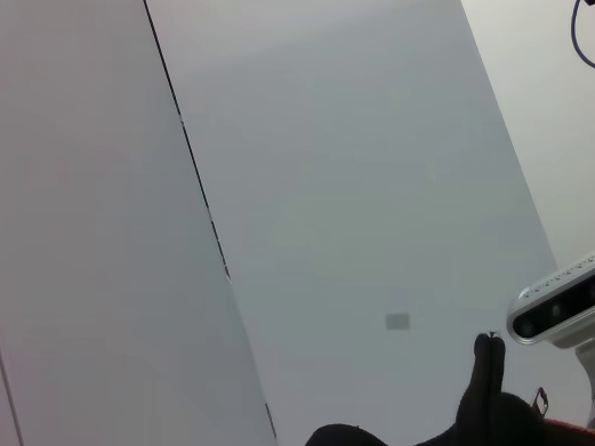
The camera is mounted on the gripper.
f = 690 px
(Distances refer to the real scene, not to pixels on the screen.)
Question: What distance separates pixel (548, 40) from pixel (142, 396)?
Answer: Measured point to point, pixel (548, 40) and pixel (142, 396) are 1494 mm apart.

Question: What's the depth to pixel (495, 276)?
Answer: Measured from the camera, pixel (495, 276) is 849 mm away.

Question: From where the camera stands, is pixel (10, 40) or pixel (142, 163) closer?
Answer: Checking pixel (10, 40) against pixel (142, 163), the one with less depth is pixel (10, 40).

Question: Please tell me the depth of pixel (33, 217) as seen from the camera.
Answer: The depth of pixel (33, 217) is 639 mm.

Question: Which one is less deep in the scene, pixel (396, 232) or pixel (142, 396)?
Answer: Between pixel (396, 232) and pixel (142, 396), the one more in the foreground is pixel (142, 396).

Question: Judging from the image, how far is pixel (495, 276) from pixel (396, 232)?
Answer: Between pixel (495, 276) and pixel (396, 232), the distance is 132 mm.

